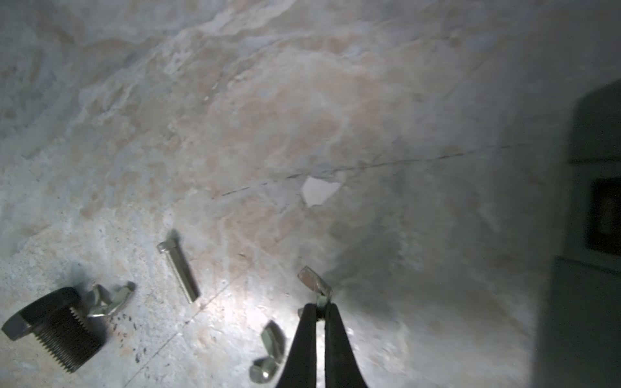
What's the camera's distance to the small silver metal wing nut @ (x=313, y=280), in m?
0.117

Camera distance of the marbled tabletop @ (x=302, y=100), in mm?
117

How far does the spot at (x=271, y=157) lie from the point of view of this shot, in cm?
11.8

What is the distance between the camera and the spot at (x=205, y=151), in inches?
4.8

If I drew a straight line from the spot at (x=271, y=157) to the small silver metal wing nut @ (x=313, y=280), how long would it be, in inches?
2.6

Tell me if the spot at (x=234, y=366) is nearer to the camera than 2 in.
No.

